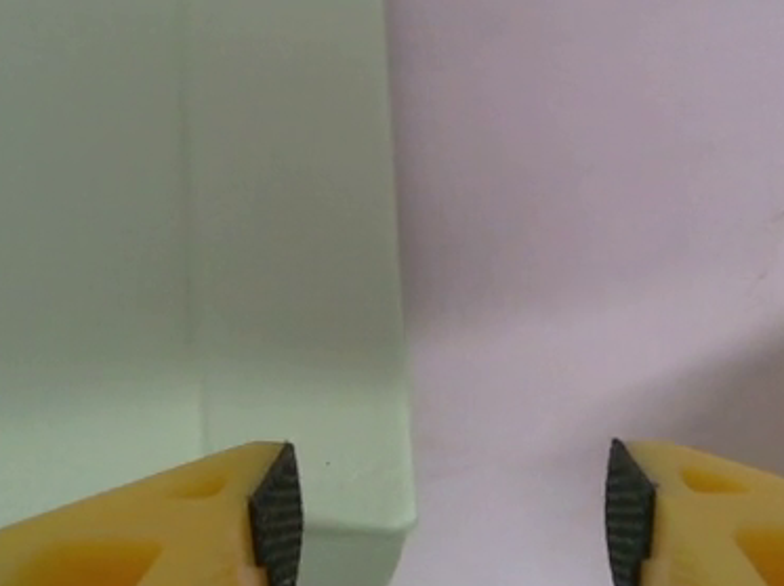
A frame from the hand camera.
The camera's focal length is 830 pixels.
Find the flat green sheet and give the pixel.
19,93
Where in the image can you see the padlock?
No padlock in this image.
